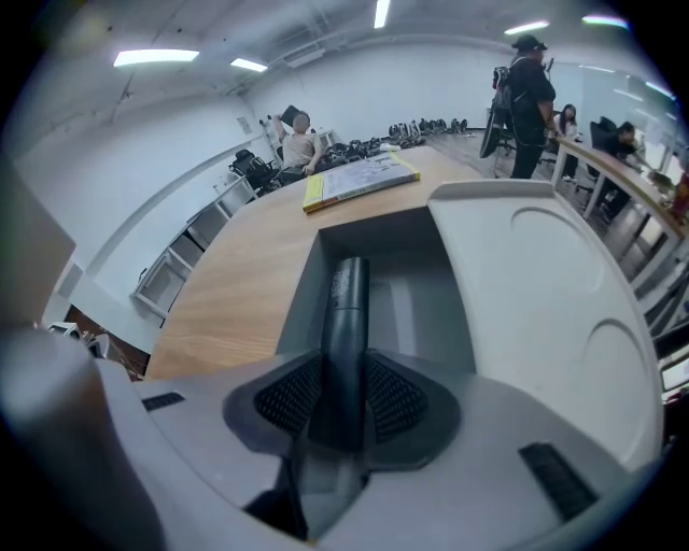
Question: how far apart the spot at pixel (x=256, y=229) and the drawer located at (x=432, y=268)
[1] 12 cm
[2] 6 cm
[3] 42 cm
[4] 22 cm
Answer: 3

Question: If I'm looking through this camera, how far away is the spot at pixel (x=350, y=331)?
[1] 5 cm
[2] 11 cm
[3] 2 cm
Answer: 2

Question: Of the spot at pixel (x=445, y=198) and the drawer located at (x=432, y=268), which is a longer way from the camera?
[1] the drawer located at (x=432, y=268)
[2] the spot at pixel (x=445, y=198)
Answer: 1

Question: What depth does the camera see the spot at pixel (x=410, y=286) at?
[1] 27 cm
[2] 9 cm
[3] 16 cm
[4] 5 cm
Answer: 3

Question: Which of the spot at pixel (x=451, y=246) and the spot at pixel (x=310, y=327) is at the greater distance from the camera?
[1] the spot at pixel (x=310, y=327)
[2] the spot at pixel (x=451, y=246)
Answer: 1

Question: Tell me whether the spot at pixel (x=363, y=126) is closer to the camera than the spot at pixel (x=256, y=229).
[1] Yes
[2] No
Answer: 2

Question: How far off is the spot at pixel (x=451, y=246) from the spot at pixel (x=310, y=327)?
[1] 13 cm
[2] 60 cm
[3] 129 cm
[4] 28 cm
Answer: 1

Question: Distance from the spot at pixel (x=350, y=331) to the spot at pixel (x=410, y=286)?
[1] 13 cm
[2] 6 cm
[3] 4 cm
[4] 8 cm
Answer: 4

